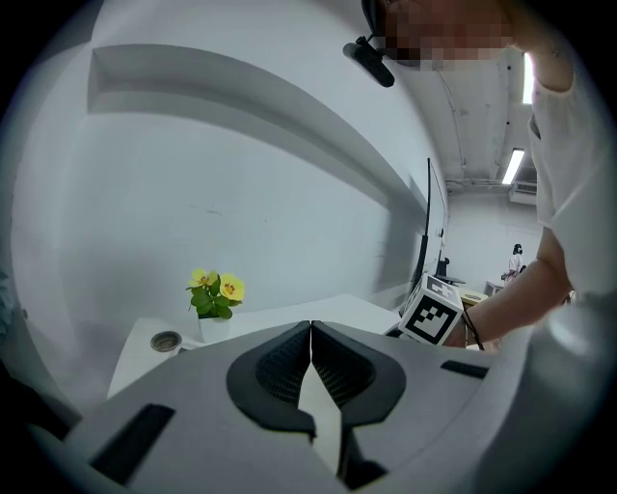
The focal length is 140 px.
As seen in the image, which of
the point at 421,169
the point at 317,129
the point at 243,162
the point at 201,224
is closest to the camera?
the point at 201,224

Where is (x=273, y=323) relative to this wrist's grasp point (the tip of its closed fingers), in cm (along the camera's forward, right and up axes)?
(25.6, -10.5, -16.1)

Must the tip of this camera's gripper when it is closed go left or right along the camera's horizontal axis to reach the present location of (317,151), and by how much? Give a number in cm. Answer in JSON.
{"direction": "right", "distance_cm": 3.5}

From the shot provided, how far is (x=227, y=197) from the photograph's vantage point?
427mm

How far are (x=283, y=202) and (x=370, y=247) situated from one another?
70.5cm

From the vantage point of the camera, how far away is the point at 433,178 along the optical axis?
900 millimetres

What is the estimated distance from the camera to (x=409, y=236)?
150.0 cm

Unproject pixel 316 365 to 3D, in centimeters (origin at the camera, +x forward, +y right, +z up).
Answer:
(9.4, 0.6, -9.2)

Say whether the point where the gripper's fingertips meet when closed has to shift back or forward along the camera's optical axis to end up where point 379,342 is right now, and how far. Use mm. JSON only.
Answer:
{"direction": "back", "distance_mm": 40}

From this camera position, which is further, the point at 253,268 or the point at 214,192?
the point at 253,268

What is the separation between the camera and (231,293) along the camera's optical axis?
0.818 ft

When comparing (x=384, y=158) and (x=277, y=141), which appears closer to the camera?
(x=277, y=141)

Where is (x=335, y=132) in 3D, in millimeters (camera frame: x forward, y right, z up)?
(556, 121, 515)

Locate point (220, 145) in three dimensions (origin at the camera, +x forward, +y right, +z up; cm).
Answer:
(38.1, -29.2, 33.5)

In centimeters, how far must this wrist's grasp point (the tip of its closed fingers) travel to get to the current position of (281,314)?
37.0

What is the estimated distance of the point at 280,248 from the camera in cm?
56.7

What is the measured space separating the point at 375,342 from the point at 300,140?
70.7 cm

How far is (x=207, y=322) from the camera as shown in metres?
0.225

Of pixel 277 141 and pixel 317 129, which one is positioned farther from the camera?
pixel 317 129

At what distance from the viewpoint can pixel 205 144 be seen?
353mm

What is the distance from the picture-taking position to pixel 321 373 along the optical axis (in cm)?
8.7

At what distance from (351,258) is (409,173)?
845mm

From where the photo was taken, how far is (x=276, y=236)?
0.551 meters

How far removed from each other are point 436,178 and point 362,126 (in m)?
1.035

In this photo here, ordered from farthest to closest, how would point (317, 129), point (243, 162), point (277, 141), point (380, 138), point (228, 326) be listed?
point (380, 138) → point (317, 129) → point (277, 141) → point (243, 162) → point (228, 326)

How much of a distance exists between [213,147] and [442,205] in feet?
6.969

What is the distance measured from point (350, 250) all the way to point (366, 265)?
0.786 ft
